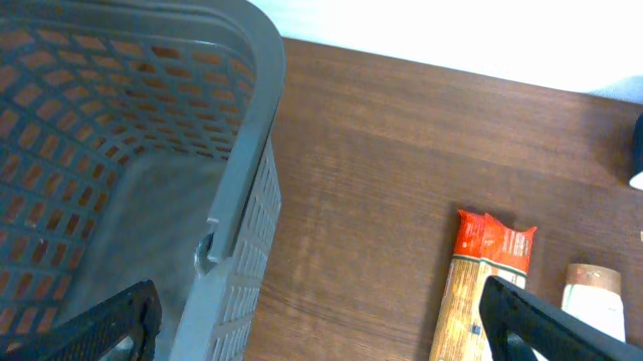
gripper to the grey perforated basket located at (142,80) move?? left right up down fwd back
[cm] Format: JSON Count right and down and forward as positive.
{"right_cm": -17.3, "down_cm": -2.2, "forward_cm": 25.1}

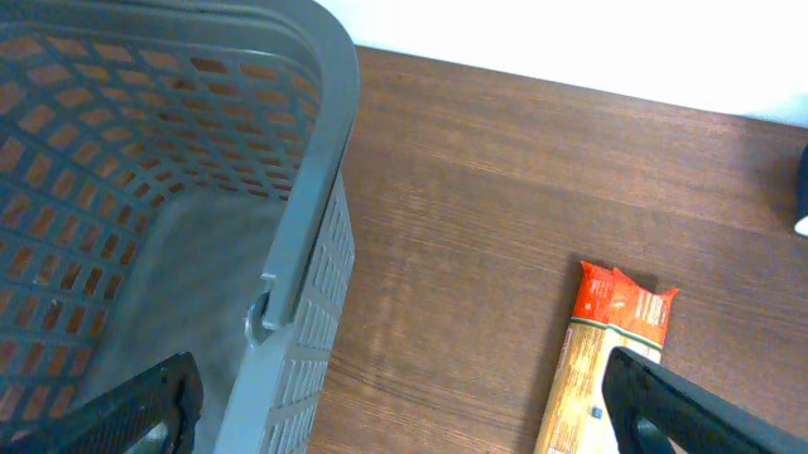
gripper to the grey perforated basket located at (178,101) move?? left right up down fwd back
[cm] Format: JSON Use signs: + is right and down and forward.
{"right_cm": -17.7, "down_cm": -2.1, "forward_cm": 25.6}

